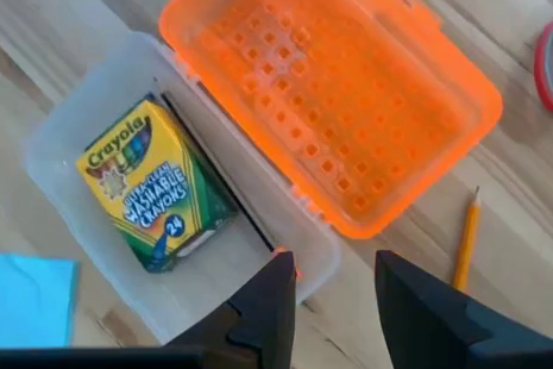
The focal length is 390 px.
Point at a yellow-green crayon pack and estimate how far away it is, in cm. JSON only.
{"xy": [155, 183], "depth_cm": 26.0}
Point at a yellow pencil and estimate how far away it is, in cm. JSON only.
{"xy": [471, 219], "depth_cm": 26.3}
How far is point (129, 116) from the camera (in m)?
0.267
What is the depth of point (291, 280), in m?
0.089
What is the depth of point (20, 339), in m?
0.295
